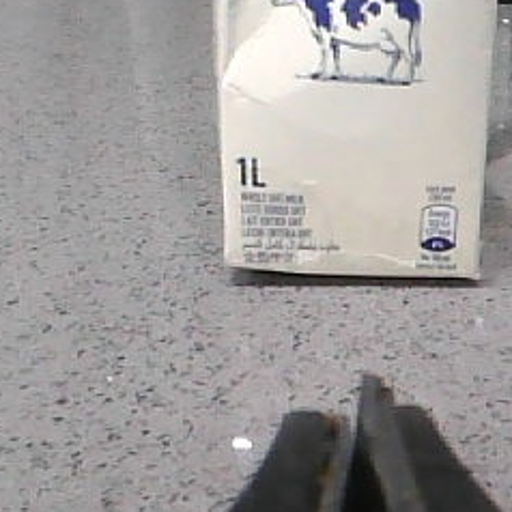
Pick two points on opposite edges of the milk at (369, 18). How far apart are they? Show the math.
Physical span ≈ 7.0 cm
Opposite edges: (217, 16), (492, 21)
Span in pixels = √((492 − 217)² + (21 − 16)²) = 275 px
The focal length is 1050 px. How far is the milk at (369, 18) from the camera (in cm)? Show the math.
Depth = focal length × physical span ÷ span in pixels = 1050 × 7.0 ÷ 275 = 26.7 cm
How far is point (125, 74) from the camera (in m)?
0.490
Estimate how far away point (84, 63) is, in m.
0.506
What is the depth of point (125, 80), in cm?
48.1
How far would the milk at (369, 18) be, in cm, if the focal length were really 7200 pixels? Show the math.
Depth = focal length × physical span ÷ span in pixels = 7200 × 7.0 ÷ 275 = 183.3 cm
